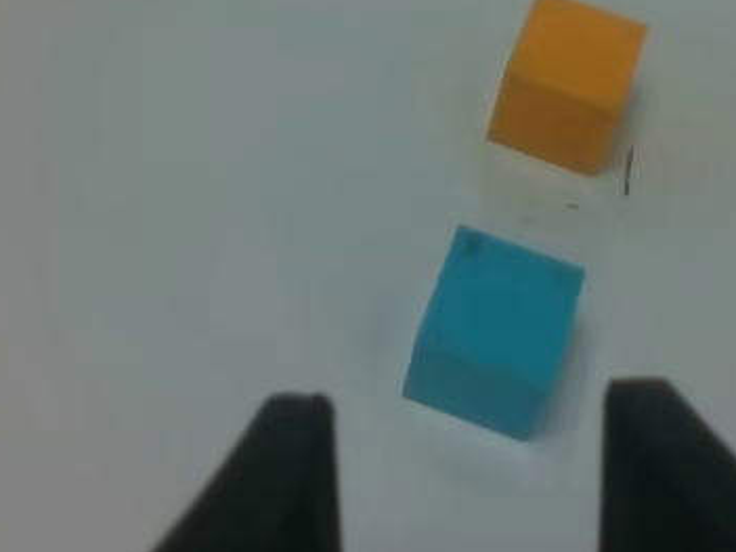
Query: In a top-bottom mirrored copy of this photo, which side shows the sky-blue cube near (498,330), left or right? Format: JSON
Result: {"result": "right"}
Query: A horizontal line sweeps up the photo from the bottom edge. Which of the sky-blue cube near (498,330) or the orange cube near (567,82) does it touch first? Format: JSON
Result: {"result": "the sky-blue cube"}
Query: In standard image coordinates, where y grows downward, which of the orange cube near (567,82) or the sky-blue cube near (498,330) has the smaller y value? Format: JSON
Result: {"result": "the orange cube"}
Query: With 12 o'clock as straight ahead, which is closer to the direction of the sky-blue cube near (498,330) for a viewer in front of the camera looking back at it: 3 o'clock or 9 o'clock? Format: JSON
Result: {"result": "9 o'clock"}
